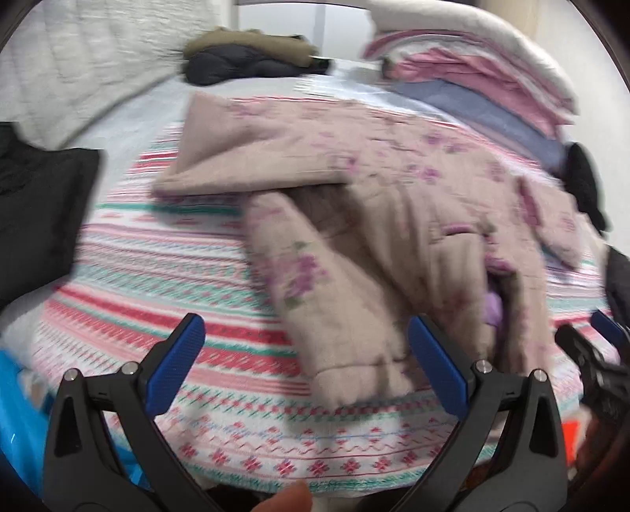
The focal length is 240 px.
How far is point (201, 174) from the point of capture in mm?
265

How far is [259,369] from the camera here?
0.184 metres

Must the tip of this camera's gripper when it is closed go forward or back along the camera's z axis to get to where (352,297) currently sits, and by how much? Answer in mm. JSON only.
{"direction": "forward", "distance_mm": 42}

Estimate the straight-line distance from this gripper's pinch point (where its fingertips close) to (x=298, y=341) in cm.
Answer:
3.9

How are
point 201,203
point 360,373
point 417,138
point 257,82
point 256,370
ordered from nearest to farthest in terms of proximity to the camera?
point 360,373
point 256,370
point 201,203
point 417,138
point 257,82

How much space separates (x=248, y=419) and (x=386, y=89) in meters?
0.894

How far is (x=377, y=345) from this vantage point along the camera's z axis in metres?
0.151

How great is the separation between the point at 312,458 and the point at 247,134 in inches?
14.71

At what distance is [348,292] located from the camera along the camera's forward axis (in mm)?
175

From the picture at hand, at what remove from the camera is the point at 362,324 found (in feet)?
0.525

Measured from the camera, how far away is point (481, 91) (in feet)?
1.622

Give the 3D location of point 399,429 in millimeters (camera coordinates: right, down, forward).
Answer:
(80, 152, 158)

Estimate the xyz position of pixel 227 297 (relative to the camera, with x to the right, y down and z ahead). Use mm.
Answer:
(-74, 42, 220)

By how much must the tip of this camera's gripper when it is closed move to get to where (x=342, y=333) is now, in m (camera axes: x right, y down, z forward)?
(0.025, 0.019, 0.024)

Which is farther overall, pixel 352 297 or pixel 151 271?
pixel 151 271

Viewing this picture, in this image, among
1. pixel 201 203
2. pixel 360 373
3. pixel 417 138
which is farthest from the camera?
pixel 417 138

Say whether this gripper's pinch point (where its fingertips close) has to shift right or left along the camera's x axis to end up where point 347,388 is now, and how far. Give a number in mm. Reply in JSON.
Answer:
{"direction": "right", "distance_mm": 26}

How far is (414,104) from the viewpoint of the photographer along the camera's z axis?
60.7cm

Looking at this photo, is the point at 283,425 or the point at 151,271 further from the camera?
the point at 151,271

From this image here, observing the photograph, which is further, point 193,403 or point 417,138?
point 417,138

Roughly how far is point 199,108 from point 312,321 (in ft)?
1.087

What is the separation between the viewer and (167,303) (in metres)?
0.211

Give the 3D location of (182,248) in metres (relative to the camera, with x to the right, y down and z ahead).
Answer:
(-0.140, -0.005, 0.251)

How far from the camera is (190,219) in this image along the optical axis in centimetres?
27.5

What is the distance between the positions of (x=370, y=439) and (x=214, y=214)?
29.0 centimetres

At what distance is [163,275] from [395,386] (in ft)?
0.792

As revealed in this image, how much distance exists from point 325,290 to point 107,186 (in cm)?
41.2
